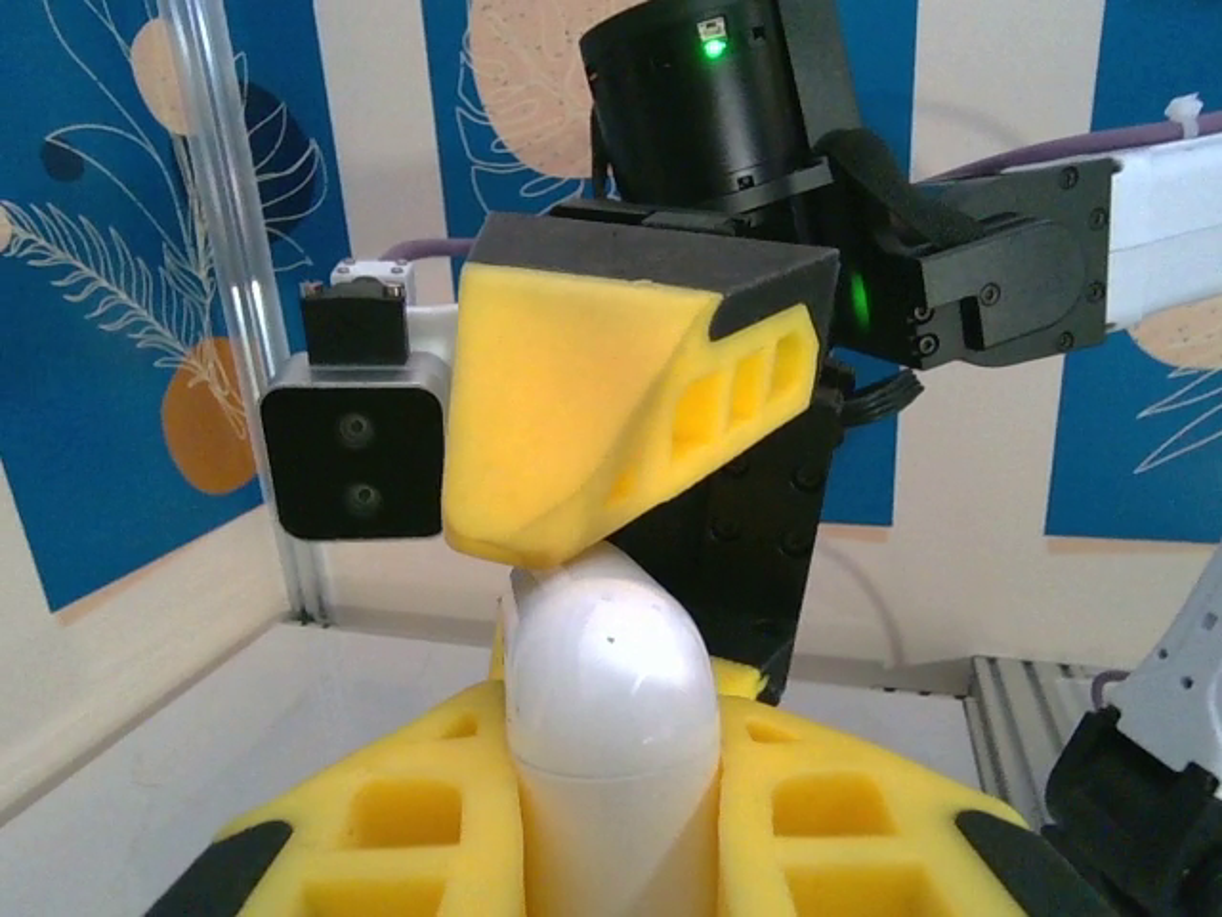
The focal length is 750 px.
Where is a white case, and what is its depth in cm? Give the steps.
Location: (608, 688)
Opposite edges: (507, 734), (721, 730)
Size in the image = sqrt((721 - 507)**2 + (734 - 730)**2) = 214 px
True size ~ 2.0 cm
Depth = focal length * true size / size in the image = 750 * 2.0 / 214 = 7.0 cm
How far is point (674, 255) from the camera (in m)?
0.104
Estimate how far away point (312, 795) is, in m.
0.065
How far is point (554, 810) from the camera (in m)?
0.065
